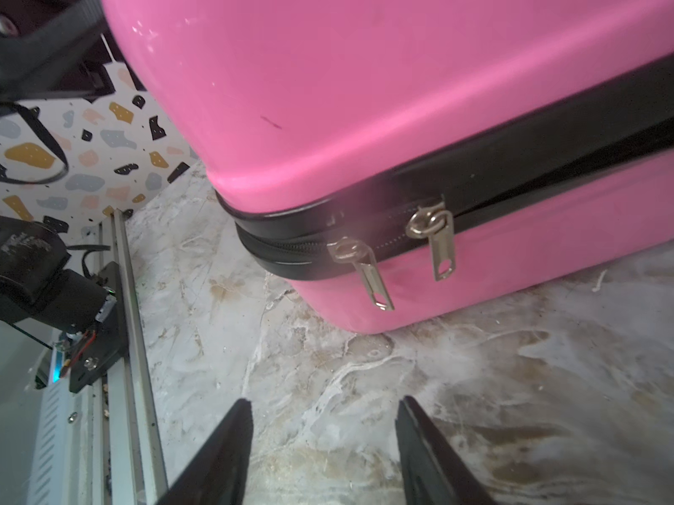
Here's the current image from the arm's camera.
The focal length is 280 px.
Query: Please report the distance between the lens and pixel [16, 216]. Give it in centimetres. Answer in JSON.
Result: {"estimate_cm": 50.7}
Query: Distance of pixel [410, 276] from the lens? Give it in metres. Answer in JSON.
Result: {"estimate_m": 0.146}
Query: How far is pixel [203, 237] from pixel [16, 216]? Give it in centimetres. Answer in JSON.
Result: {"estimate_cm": 43.0}
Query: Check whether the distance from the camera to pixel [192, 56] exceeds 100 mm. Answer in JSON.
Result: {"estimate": false}
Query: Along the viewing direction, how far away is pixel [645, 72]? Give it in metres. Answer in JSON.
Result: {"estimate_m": 0.086}
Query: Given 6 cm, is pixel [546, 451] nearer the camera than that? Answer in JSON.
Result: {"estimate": false}
